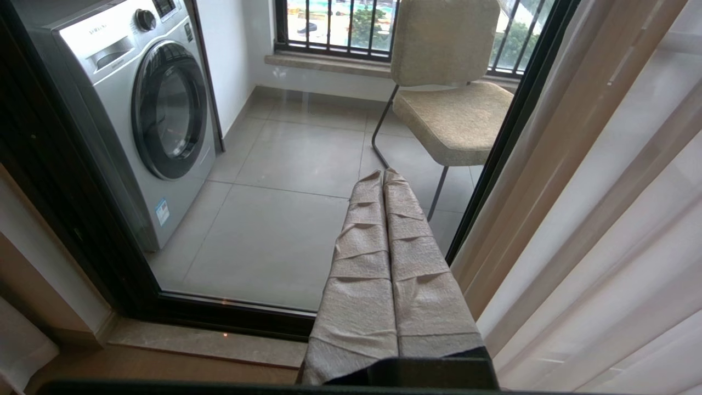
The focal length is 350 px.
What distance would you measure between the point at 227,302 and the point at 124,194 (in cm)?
46.7

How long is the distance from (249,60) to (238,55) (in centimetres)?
19.1

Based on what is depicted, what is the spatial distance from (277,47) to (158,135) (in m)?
1.227

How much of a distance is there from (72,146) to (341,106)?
5.322 ft

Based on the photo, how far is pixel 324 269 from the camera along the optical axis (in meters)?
1.411

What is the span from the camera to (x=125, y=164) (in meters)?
1.061

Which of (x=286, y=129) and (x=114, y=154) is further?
(x=286, y=129)

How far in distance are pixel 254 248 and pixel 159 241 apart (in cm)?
34.7

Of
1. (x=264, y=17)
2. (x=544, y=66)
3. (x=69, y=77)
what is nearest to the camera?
(x=544, y=66)

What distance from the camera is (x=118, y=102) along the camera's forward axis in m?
0.993

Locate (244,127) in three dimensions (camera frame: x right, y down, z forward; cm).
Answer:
(-61.2, -42.5, 199.3)

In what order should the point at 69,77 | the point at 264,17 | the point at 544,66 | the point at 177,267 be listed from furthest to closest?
the point at 264,17, the point at 177,267, the point at 69,77, the point at 544,66

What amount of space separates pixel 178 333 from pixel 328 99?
159.4 centimetres

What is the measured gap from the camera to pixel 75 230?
35.37 inches

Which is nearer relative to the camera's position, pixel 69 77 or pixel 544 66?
pixel 544 66

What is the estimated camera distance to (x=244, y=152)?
6.065 ft

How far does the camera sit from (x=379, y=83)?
7.140ft

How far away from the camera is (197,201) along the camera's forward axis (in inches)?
62.85

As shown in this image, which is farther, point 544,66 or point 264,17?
point 264,17

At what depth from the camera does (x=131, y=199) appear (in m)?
1.131

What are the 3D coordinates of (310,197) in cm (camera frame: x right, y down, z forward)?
(-20.2, -2.5, 167.4)

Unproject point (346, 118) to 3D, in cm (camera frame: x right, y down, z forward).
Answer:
(-4.1, -50.4, 212.3)

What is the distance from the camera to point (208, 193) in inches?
64.29
